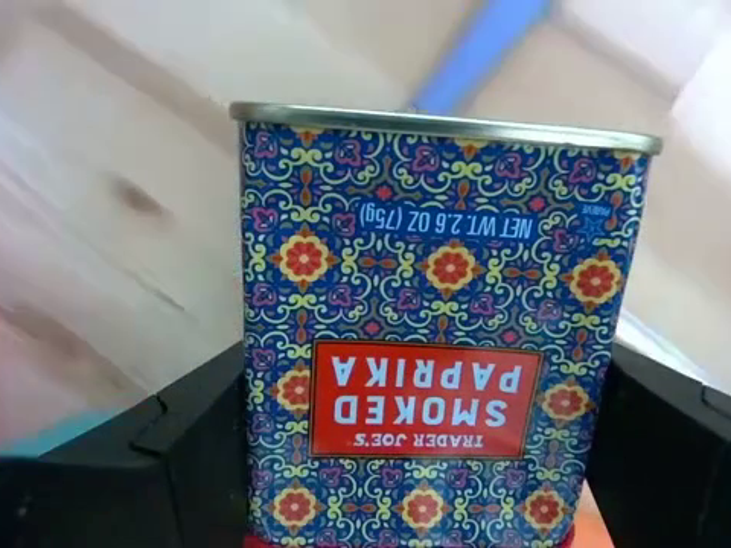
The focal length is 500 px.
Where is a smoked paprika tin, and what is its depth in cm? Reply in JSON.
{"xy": [448, 329], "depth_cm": 8.0}
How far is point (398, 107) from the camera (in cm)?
18.9
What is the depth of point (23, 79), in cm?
18.8
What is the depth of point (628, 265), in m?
0.078
